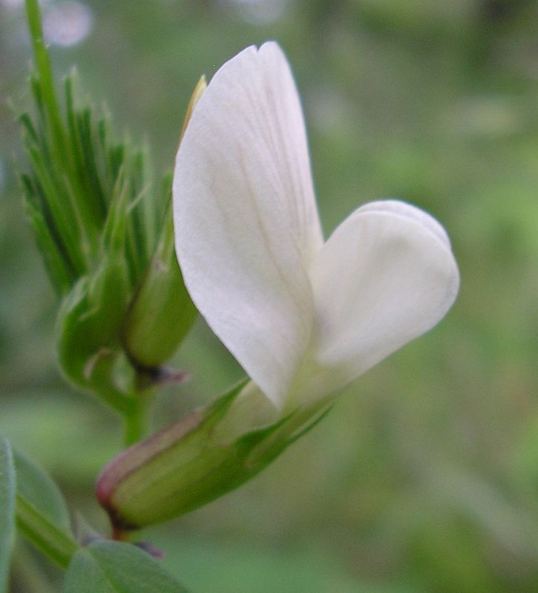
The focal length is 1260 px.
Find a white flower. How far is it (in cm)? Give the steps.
Location: (283, 244)
Edge pixels: (203, 95), (369, 365)
Apparent size = sqrt((369 - 203)**2 + (365 - 95)**2) = 317 px
True size ~ 1.5 cm
Depth = focal length * true size / apparent size = 1260 * 1.5 / 317 = 6.0 cm
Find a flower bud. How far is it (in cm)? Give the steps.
Location: (162, 294)
Edge pixels: (148, 368), (202, 76)
Apparent size = sqrt((202 - 148)**2 + (368 - 76)**2) = 297 px
True size ~ 1.5 cm
Depth = focal length * true size / apparent size = 1260 * 1.5 / 297 = 6.4 cm
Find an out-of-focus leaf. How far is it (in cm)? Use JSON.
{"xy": [41, 491], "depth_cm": 6.8}
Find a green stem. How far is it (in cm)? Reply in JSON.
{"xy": [44, 534], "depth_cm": 6.2}
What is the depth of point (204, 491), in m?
0.065
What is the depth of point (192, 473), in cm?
6.4
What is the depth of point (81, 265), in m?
0.068
